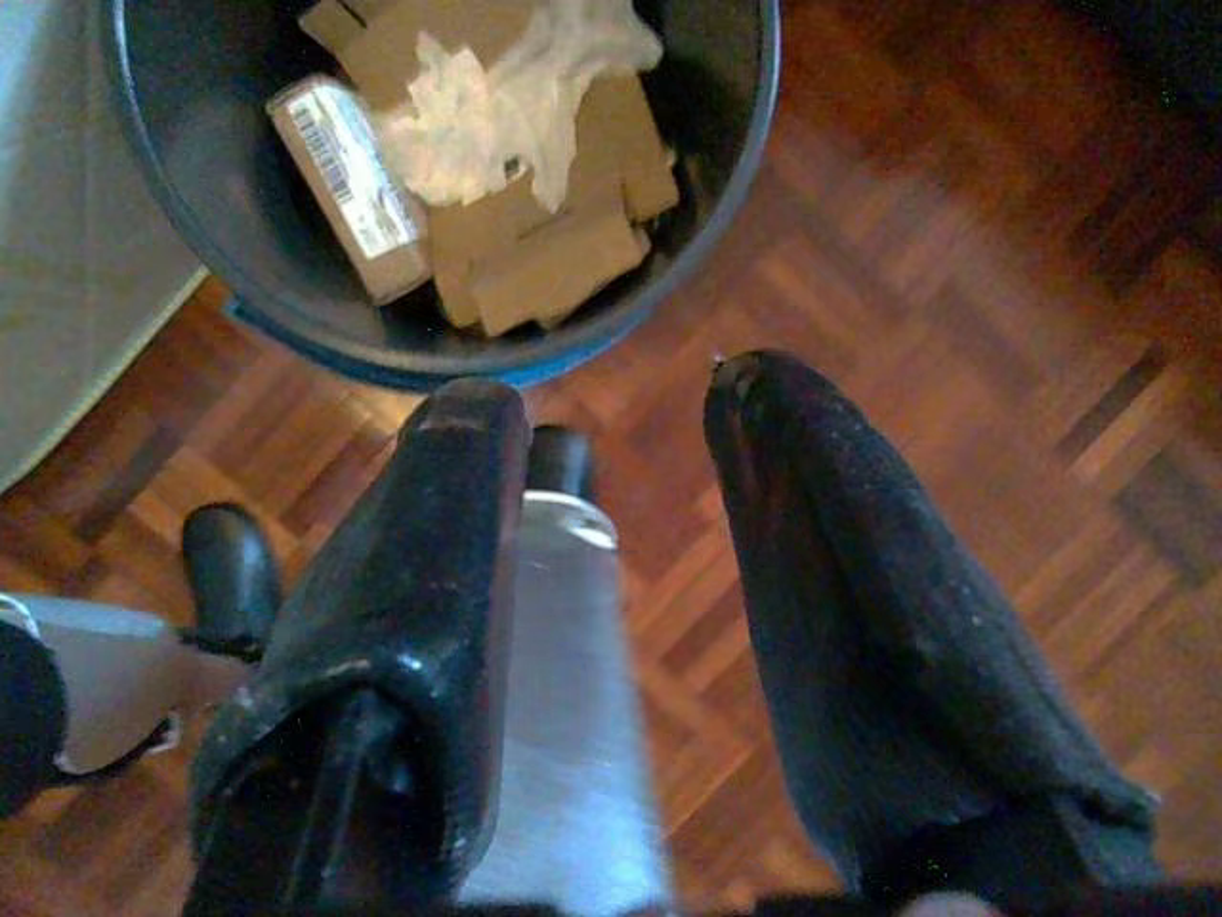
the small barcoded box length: 13.3 centimetres.
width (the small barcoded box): 4.6 centimetres.
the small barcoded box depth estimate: 46.2 centimetres.
